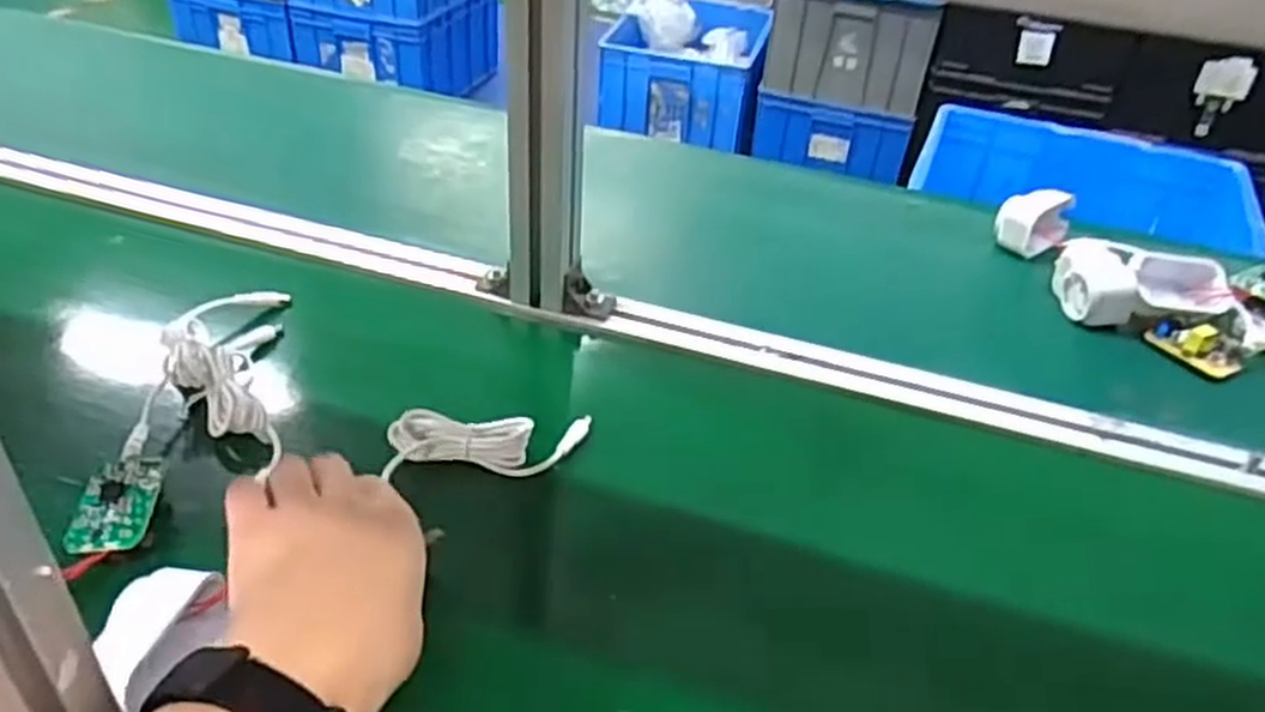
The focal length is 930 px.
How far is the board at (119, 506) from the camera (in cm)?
48.6
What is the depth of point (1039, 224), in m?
0.785
